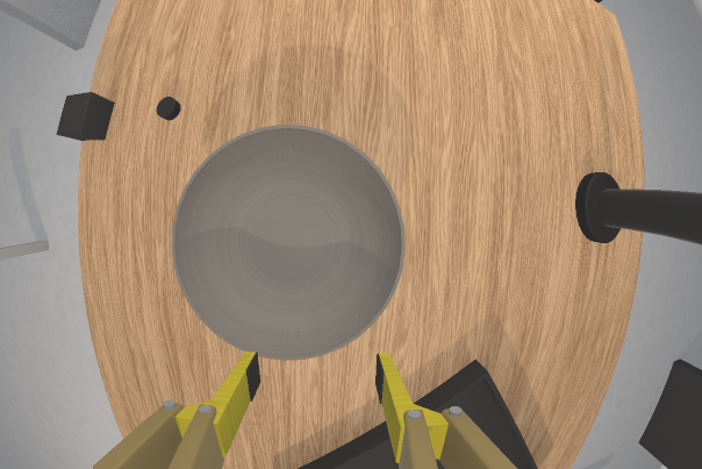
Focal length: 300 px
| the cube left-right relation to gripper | Left. |
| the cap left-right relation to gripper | Left. |
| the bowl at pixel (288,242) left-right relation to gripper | Left. |
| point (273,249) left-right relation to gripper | Left. |
